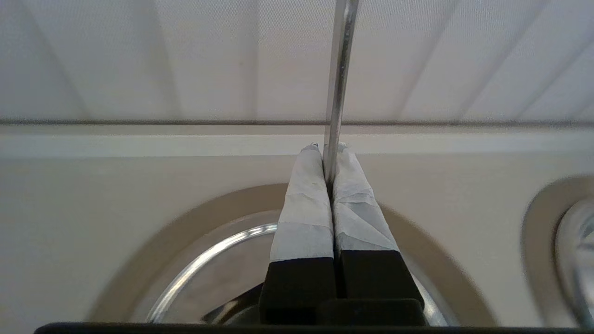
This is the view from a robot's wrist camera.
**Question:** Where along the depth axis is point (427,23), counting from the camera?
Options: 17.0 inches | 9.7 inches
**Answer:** 9.7 inches

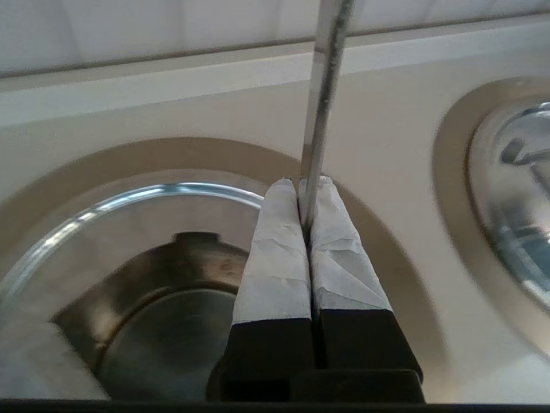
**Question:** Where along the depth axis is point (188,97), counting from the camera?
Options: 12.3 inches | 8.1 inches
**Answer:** 12.3 inches

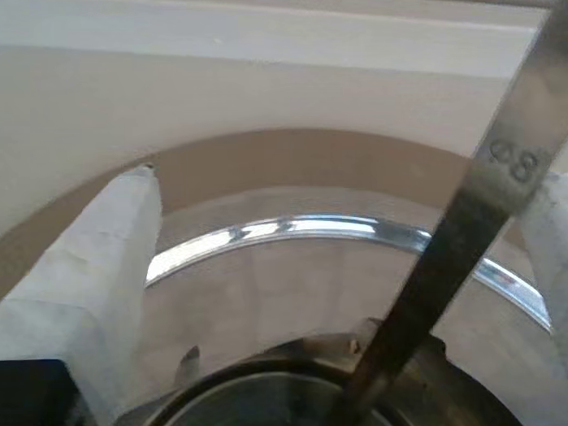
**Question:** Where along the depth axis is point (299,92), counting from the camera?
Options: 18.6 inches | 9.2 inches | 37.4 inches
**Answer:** 9.2 inches

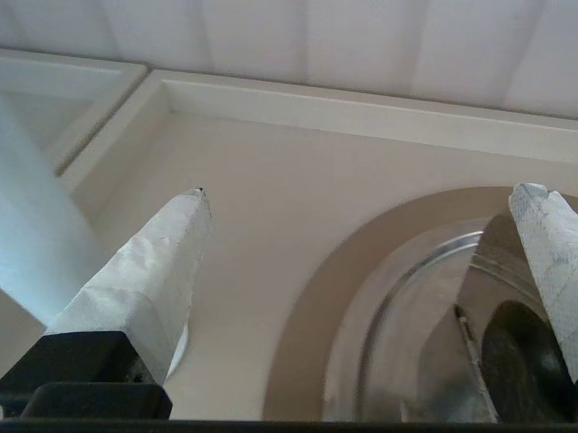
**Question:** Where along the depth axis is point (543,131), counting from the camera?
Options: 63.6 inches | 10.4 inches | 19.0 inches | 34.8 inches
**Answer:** 10.4 inches

